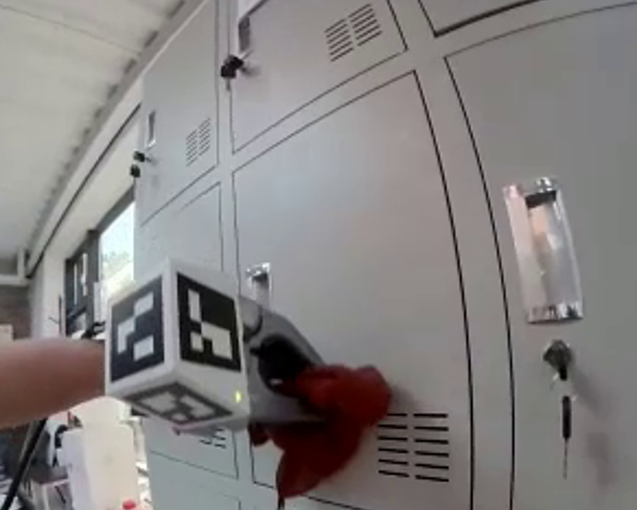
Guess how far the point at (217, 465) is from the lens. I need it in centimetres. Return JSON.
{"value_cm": 37.8}

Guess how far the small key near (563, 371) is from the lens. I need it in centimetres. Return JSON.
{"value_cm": 18.0}

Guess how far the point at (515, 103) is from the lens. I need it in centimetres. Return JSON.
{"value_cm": 26.4}

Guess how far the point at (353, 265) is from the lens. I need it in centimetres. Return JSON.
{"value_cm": 32.4}

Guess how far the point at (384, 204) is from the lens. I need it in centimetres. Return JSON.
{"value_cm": 31.8}

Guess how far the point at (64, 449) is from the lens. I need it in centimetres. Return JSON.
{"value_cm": 120.8}

